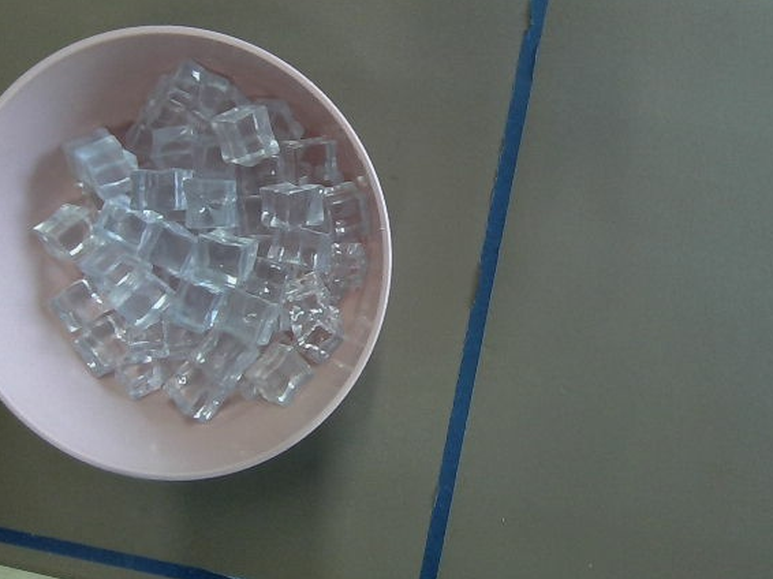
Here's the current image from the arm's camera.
Straight-line distance, the ice at 211,198 to the pink bowl at 12,179: 3.7 inches.
The width across the ice at 211,198 works out to 0.9 inches.
The pink bowl is at a depth of 12.0 inches.
